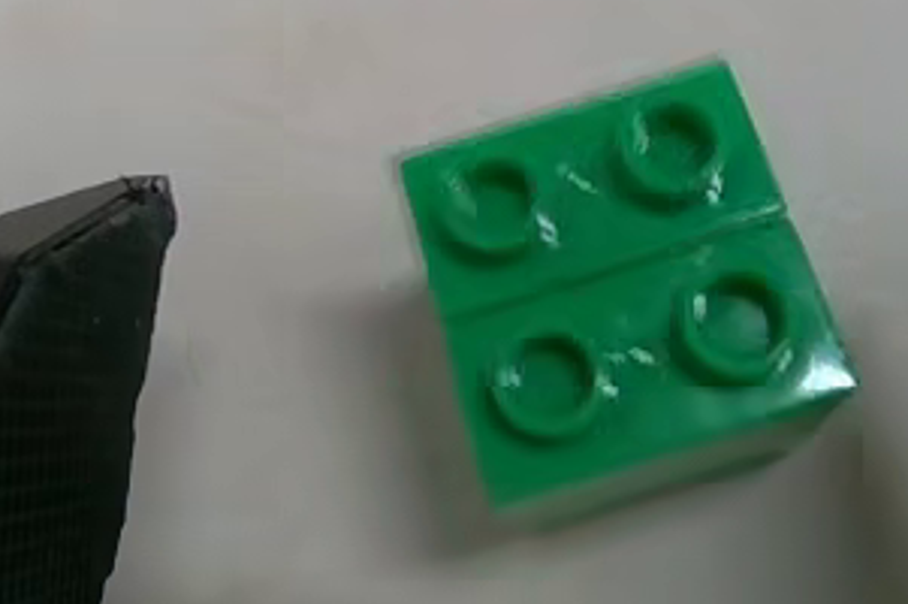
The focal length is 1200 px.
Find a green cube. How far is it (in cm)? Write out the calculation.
Location: (641, 333)
Endpoints: (451, 348), (797, 241)
Apparent span = sqrt((797 - 451)^2 + (348 - 241)^2) = 362 px
Real span ≈ 3.2 cm
Depth = focal length * real span / apparent span = 1200 * 3.2 / 362 = 10.6 cm
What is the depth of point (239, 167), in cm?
13.9
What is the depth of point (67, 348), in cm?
7.9
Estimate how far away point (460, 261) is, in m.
0.105
